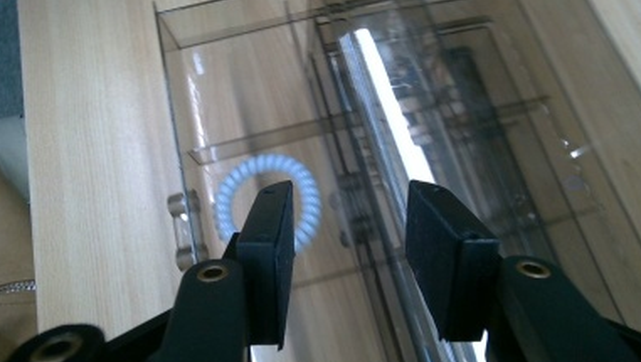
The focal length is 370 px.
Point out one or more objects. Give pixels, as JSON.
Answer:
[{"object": "white coiled hair tie", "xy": [251, 186]}]

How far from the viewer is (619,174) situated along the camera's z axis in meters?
0.267

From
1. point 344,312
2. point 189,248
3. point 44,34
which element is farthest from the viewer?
point 44,34

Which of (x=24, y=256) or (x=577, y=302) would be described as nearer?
(x=577, y=302)

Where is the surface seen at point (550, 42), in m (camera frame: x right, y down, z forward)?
(0.190, -0.114, 0.300)

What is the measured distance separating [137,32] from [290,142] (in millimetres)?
154

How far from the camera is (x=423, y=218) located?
92 millimetres

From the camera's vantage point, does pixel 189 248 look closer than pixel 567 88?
Yes

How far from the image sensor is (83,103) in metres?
0.268

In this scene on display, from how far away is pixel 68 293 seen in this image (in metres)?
0.228

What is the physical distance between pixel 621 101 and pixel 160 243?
14.13 inches

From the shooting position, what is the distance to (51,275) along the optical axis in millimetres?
231

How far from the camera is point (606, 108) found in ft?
0.927

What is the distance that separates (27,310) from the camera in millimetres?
244

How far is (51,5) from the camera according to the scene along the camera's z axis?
293 mm

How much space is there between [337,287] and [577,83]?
0.815ft

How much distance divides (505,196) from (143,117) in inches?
10.45

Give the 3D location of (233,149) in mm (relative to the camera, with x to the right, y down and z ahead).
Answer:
(-63, -23, 263)
